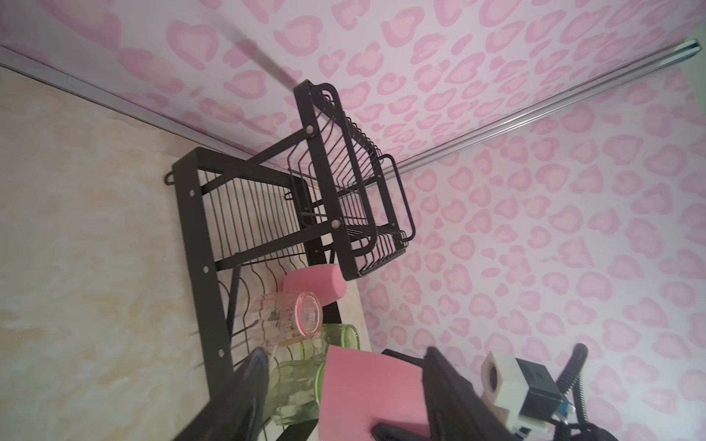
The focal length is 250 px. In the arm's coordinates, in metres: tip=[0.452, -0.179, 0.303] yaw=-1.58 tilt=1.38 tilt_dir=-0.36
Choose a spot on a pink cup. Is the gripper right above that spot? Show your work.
Pink cup: at (320, 279)
Spot straight below the gripper: (24, 412)
Error right in the picture ≈ 0.240 m
Error up in the picture ≈ 0.194 m
Picture right, in the arm's axes = (cos(yaw), sin(yaw)) = (cos(-1.58), sin(-1.58)) = (-0.009, -1.000)
Picture up, in the arm's axes = (-sin(yaw), cos(yaw)) = (1.000, -0.009)
Move = error right × picture right + error up × picture up = 0.240 × (-0.009, -1.000) + 0.194 × (1.000, -0.009) = (0.192, -0.242) m
New position = tip + move = (0.452, -0.179) + (0.192, -0.242) = (0.644, -0.421) m
Length of the move = √(0.192² + (-0.242)²) = 0.309 m
Lined up (within 0.02 m)? 0.309 ≥ 0.02, so no
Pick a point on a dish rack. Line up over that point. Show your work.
Dish rack: at (268, 221)
Spot straight below the gripper: (24, 412)
Error right in the picture ≈ 0.174 m
Error up in the picture ≈ 0.312 m
Picture right, in the arm's axes = (cos(yaw), sin(yaw)) = (cos(-1.58), sin(-1.58)) = (-0.009, -1.000)
Picture up, in the arm's axes = (-sin(yaw), cos(yaw)) = (1.000, -0.009)
Move = error right × picture right + error up × picture up = 0.174 × (-0.009, -1.000) + 0.312 × (1.000, -0.009) = (0.310, -0.177) m
New position = tip + move = (0.452, -0.179) + (0.310, -0.177) = (0.762, -0.356) m
Length of the move = √(0.310² + (-0.177)²) = 0.357 m
Already lined up (within 0.02 m)? 0.357 ≥ 0.02, so no
